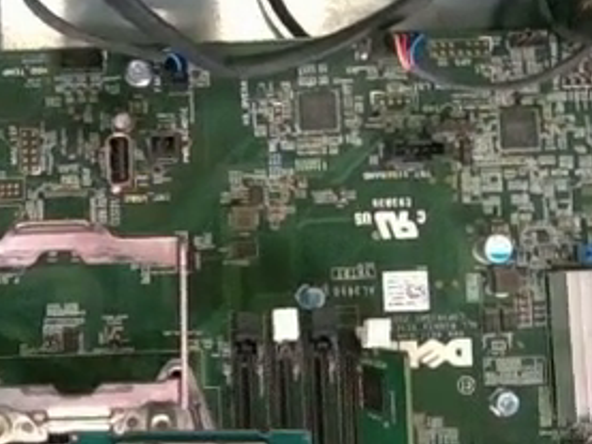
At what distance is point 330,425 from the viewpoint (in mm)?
242

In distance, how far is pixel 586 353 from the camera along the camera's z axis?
9.75 inches

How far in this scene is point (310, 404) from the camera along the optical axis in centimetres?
24.1

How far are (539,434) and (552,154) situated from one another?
0.080 metres

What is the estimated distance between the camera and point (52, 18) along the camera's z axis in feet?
0.693

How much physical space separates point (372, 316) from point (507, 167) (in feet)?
0.192

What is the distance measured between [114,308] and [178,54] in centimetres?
7.4

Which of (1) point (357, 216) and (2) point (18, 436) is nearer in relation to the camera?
(2) point (18, 436)

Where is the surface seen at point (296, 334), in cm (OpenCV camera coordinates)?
(-0.1, 3.0, 22.8)

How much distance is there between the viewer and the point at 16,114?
0.777ft

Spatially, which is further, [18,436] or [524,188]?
[524,188]

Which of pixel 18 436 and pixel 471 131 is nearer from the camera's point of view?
pixel 18 436

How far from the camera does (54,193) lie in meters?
0.237

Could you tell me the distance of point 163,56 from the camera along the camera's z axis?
9.53 inches

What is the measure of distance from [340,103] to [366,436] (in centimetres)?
9.4

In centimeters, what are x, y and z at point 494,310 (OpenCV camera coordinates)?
(5.5, 2.5, 25.5)

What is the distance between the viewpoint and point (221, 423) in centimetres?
24.1

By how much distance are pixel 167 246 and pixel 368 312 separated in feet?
0.198

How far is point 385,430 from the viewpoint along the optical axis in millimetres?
225

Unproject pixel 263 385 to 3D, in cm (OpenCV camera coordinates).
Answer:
(-0.9, 4.6, 24.1)
